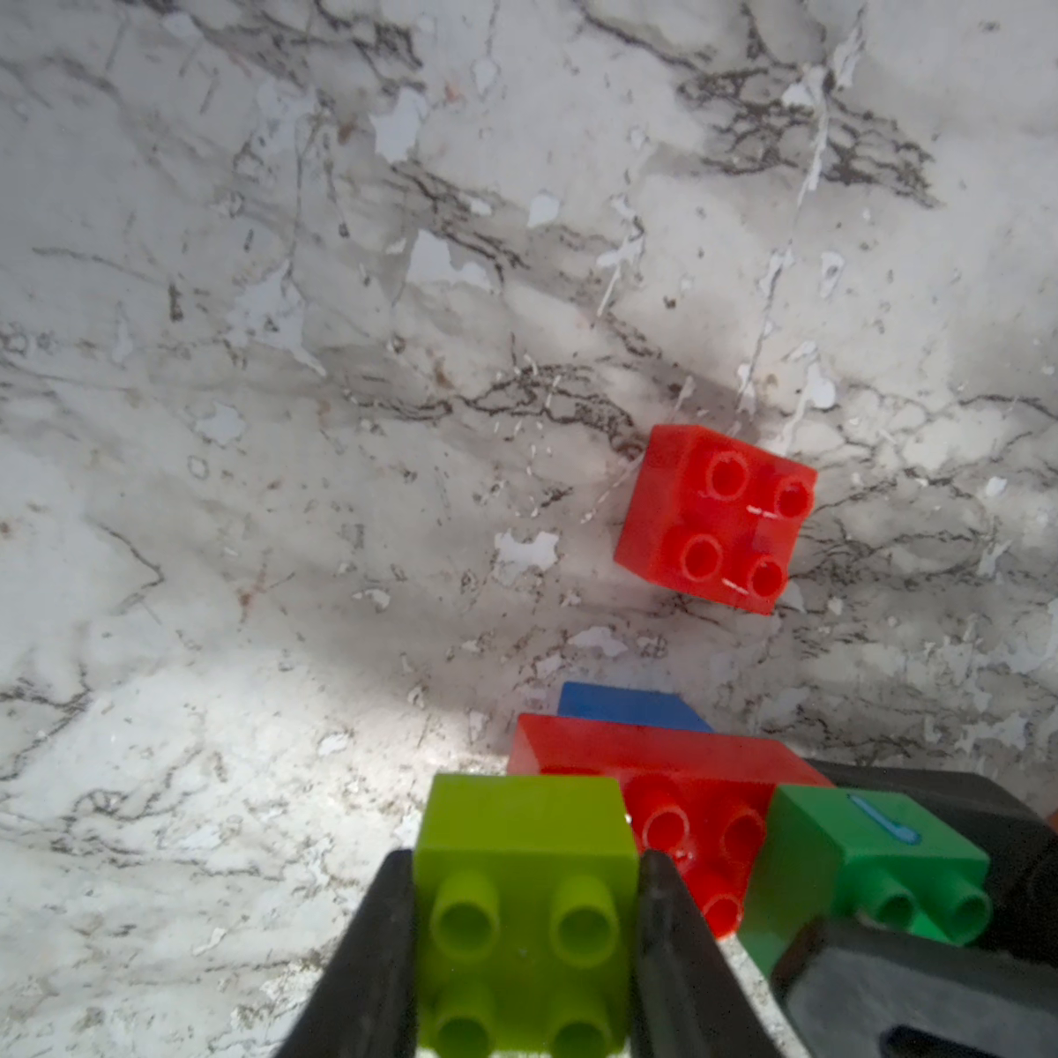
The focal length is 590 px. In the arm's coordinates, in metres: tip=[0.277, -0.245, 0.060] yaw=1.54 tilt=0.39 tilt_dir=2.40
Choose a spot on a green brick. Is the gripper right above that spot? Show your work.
Green brick: at (855, 857)
Going straight down, the gripper lands at: (514, 875)
Gap right in the picture: about 0.053 m
Gap up in the picture: about 0.003 m
Picture right, in the arm's axes = (cos(yaw), sin(yaw)) = (cos(1.54), sin(1.54)) = (0.031, 1.000)
Picture up, in the arm's axes = (-sin(yaw), cos(yaw)) = (-1.000, 0.031)
Move = gap right * picture right + gap up * picture up = 0.053 * (0.031, 1.000) + 0.003 * (-1.000, 0.031) = (-0.001, 0.053) m
Target = tip + move = (0.277, -0.245) + (-0.001, 0.053) = (0.276, -0.192) m
Length of the move = sqrt((-0.001)^2 + 0.053^2) = 0.053 m
Lined up (within 0.02 m)? 0.053 >= 0.02, so no
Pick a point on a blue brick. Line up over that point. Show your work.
Blue brick: at (585, 699)
Going straight down, the gripper lands at: (514, 875)
Gap right in the picture: about 0.027 m
Gap up in the picture: about 0.009 m
Picture right, in the arm's axes = (cos(yaw), sin(yaw)) = (cos(1.54), sin(1.54)) = (0.031, 1.000)
Picture up, in the arm's axes = (-sin(yaw), cos(yaw)) = (-1.000, 0.031)
Move = gap right * picture right + gap up * picture up = 0.027 * (0.031, 1.000) + 0.009 * (-1.000, 0.031) = (-0.008, 0.027) m
Target = tip + move = (0.277, -0.245) + (-0.008, 0.027) = (0.269, -0.218) m
Length of the move = sqrt((-0.008)^2 + 0.027^2) = 0.028 m
Lined up already (within 0.02 m)? 0.028 >= 0.02, so no
